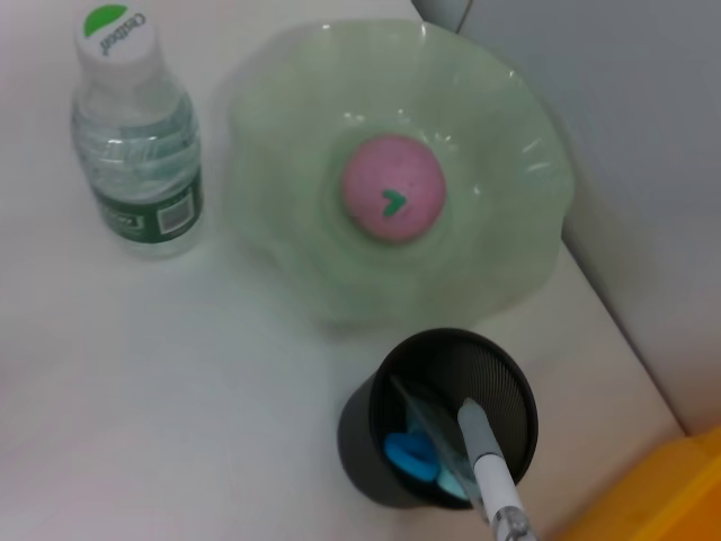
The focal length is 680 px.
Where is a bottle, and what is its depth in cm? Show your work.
Location: (136, 140)
Edges: (76, 147), (194, 114)
Apparent size = sqrt((194 - 76)**2 + (147 - 114)**2) = 123 px
Actual size ~ 5.7 cm
Depth = focal length * actual size / apparent size = 680 * 5.7 / 123 = 31.5 cm
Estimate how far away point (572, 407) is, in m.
0.446
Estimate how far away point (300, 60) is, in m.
0.435
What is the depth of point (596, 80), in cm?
41.3
